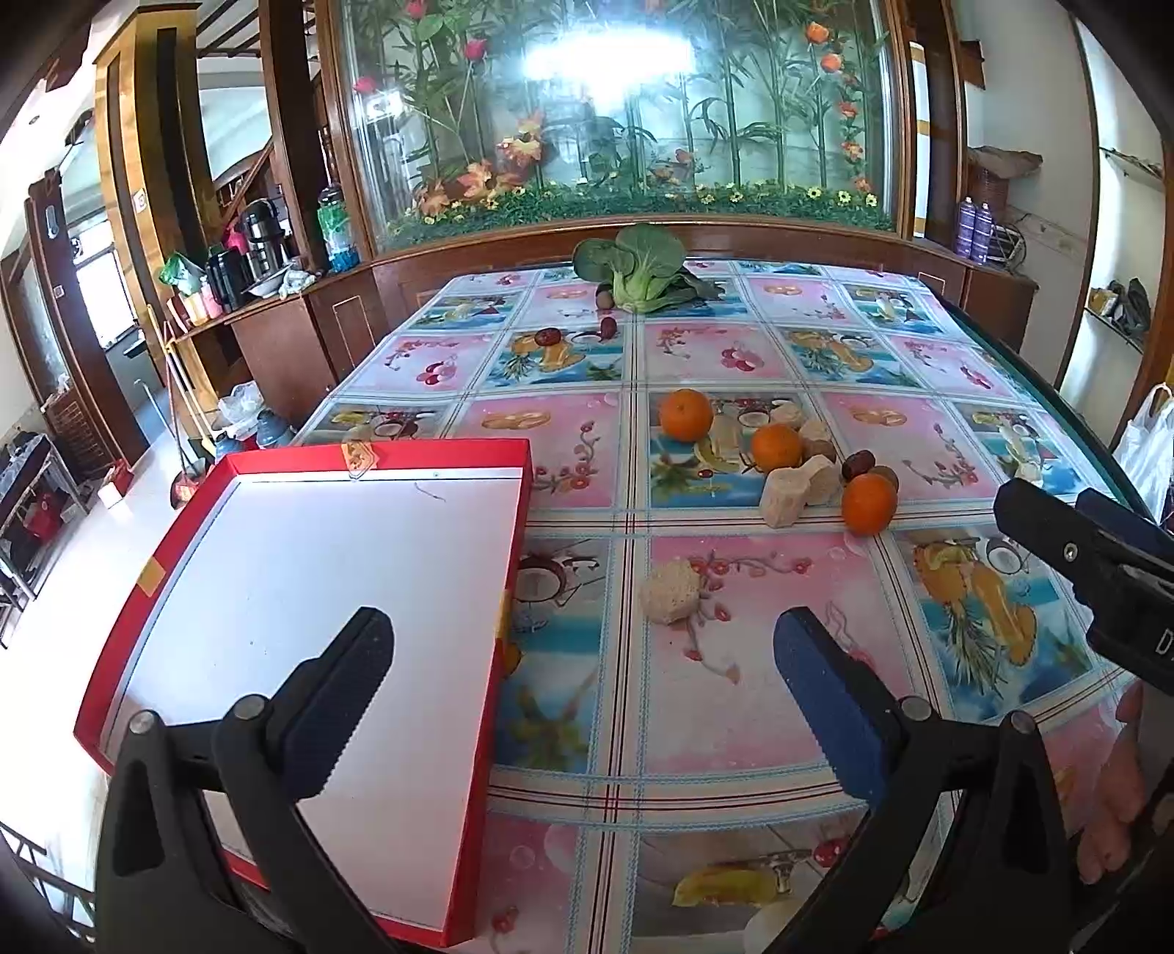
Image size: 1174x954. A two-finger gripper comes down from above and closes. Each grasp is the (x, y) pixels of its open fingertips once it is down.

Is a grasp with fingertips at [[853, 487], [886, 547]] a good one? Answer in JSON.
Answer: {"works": true}

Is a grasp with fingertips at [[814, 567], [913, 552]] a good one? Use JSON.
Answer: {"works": false, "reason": "misses"}

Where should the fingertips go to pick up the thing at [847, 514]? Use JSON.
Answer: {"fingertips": [[824, 511], [904, 522]]}

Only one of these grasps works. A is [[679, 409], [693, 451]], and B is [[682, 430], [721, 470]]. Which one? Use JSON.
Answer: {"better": "A", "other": "finger_hits_object"}

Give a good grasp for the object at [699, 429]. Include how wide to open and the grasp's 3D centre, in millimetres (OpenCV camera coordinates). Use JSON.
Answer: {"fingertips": [[646, 429], [725, 428]], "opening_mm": 54, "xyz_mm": [71, -37, 298]}

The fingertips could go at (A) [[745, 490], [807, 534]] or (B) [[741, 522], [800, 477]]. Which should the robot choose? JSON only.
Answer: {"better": "A", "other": "blocked"}

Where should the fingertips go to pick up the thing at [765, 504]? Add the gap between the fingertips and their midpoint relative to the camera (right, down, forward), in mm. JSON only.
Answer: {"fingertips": [[727, 487], [836, 533]], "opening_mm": 70, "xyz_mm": [112, 14, 235]}

